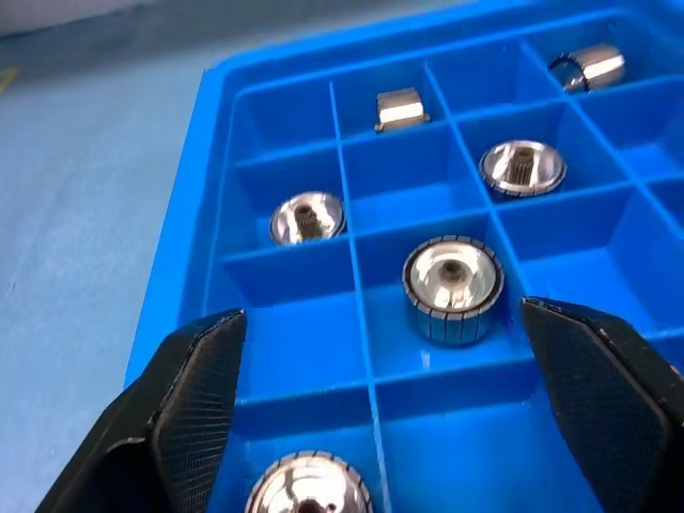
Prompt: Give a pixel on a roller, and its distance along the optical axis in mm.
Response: x=451, y=290, 155 mm

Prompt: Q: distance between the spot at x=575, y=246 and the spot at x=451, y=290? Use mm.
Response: 65 mm

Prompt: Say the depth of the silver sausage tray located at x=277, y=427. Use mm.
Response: No silver sausage tray in view

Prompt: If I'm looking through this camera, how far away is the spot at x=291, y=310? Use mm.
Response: 186 mm

